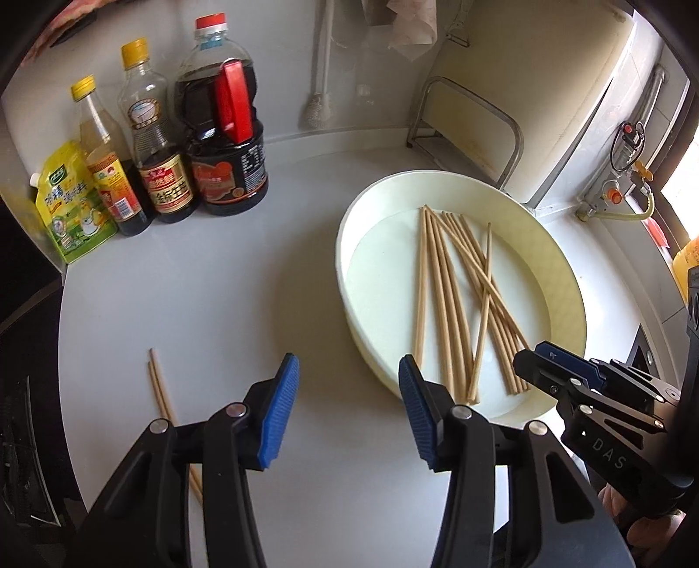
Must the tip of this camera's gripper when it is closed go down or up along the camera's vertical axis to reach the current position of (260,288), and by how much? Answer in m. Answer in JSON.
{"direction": "up", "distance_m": 0.040}

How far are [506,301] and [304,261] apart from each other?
242 millimetres

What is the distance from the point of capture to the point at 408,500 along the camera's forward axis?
0.615ft

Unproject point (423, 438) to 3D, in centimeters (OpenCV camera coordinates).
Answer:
(2.5, 4.8, 7.6)

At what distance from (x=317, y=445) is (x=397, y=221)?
0.854 ft

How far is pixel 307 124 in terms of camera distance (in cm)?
36.3

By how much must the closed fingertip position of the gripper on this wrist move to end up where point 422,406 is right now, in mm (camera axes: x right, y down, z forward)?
(26, 4, -47)

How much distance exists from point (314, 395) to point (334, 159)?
367mm

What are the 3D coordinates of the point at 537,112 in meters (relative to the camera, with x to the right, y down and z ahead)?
(0.243, -0.232, 0.220)

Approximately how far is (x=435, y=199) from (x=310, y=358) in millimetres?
248

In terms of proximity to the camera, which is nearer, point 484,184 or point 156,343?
point 156,343

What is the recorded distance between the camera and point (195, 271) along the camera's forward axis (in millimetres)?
279

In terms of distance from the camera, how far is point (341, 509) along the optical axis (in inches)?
7.05

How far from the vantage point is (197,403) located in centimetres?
21.0

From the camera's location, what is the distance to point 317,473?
19.5 centimetres

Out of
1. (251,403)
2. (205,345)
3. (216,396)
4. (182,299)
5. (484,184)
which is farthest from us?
(484,184)

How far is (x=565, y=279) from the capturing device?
0.831 feet

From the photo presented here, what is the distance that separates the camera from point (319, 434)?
0.701 ft

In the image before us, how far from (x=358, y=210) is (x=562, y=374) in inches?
8.67

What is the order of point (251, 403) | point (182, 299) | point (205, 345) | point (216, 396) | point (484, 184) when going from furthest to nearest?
1. point (484, 184)
2. point (182, 299)
3. point (205, 345)
4. point (216, 396)
5. point (251, 403)

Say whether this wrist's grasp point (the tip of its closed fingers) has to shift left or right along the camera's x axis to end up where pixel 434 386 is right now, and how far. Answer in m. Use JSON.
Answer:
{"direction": "right", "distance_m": 0.032}

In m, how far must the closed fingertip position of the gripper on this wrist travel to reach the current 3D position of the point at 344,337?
0.13

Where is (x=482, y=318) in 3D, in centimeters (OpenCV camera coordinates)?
(13.7, 2.7, 25.0)

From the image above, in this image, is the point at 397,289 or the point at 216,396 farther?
the point at 397,289

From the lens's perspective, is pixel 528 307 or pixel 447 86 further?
pixel 447 86

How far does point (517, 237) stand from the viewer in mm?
310

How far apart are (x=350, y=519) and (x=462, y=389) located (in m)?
0.16
